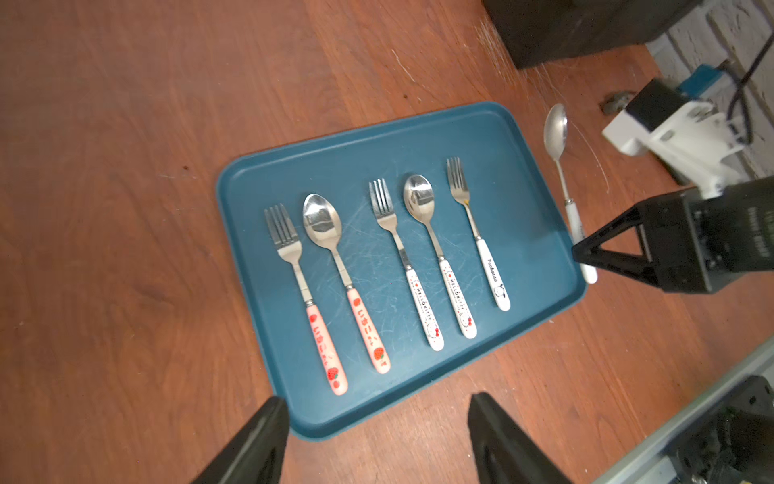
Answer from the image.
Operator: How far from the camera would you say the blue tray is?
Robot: 30.7 centimeters
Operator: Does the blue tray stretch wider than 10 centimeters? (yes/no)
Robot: yes
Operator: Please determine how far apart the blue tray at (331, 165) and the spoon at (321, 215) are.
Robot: 6.6 centimeters
